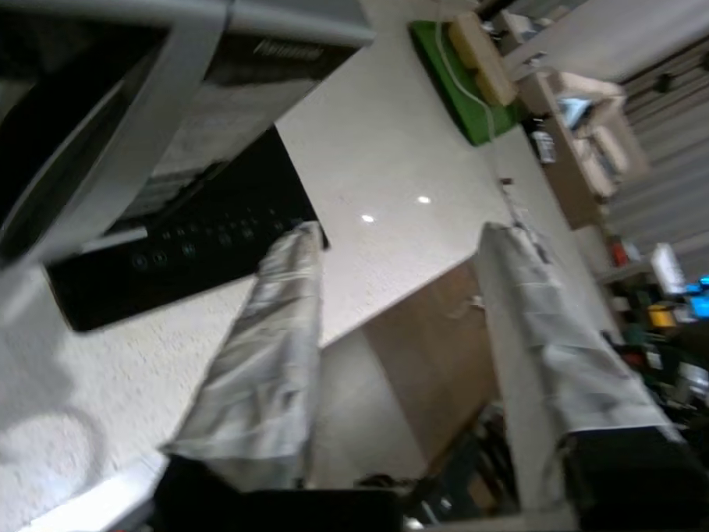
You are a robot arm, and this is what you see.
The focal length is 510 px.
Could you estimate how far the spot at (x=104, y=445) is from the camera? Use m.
0.348 meters
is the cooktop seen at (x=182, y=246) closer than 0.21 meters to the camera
no
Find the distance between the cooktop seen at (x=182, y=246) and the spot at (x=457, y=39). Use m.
0.923 meters
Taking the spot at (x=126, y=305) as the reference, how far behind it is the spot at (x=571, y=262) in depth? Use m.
0.972 meters
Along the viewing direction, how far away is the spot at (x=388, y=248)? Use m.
0.706 meters
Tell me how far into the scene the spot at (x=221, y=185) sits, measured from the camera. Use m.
0.500 meters
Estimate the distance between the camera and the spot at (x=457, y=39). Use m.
1.131 meters
